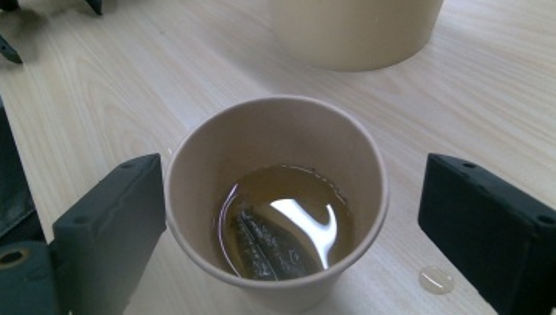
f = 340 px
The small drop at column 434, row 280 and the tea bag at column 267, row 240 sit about 8.7 cm from each other.
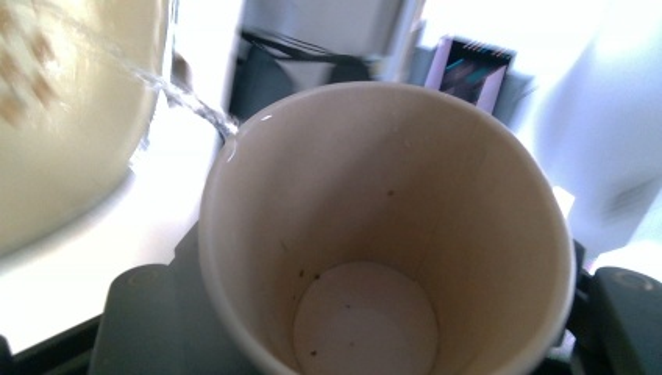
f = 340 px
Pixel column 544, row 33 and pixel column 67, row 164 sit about 162.0 cm from each other.
